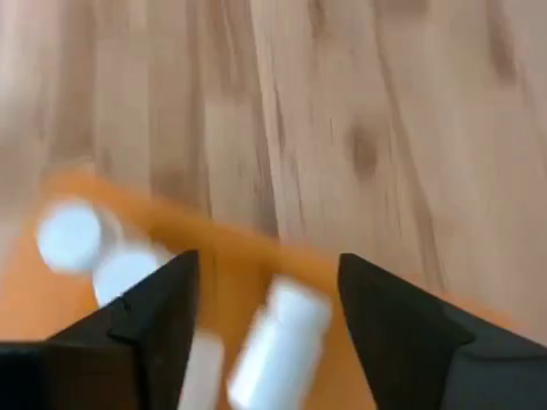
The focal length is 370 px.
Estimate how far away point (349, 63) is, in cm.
27.5
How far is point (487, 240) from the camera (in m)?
0.234
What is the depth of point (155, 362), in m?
0.071
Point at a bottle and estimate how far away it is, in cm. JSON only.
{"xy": [272, 377], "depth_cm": 19.3}
